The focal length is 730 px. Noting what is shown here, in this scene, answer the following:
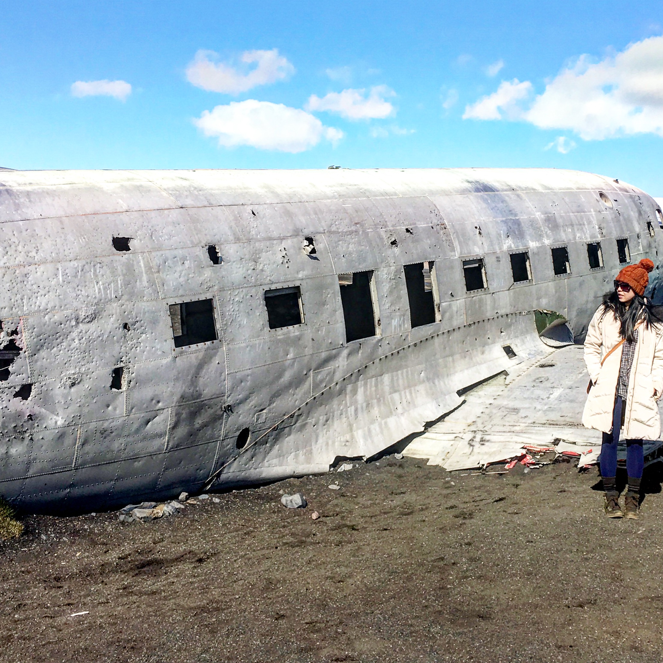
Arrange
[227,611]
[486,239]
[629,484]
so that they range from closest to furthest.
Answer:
[227,611]
[629,484]
[486,239]

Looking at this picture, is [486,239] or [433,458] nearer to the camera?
[433,458]

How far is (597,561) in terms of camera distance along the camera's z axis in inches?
351

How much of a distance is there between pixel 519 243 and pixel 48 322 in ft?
36.1

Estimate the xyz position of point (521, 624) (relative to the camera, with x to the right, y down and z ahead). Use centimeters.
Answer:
(198, 306, 768)

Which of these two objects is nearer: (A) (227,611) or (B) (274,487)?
(A) (227,611)

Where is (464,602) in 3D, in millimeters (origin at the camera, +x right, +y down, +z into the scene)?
(1497, 3046, 8278)

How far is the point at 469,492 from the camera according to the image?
11958 millimetres

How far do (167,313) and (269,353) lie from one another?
6.25 ft

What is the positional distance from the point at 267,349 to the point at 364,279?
4.85m

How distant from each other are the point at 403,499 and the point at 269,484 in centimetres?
234

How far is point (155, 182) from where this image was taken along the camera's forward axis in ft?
41.3

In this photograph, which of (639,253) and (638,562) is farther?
(639,253)

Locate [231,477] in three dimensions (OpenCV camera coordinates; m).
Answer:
(-1.66, 2.41, 12.09)

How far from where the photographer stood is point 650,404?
30.9ft

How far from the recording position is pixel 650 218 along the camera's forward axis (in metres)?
22.3

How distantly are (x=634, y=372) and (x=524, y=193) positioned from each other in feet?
31.7

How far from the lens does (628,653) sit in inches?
278

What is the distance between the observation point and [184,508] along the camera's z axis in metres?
11.5

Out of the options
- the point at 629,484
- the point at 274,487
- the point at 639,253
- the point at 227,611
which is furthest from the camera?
the point at 639,253

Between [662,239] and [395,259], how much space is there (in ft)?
40.9

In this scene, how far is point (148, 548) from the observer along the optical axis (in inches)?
407

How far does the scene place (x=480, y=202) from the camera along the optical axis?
55.4 ft
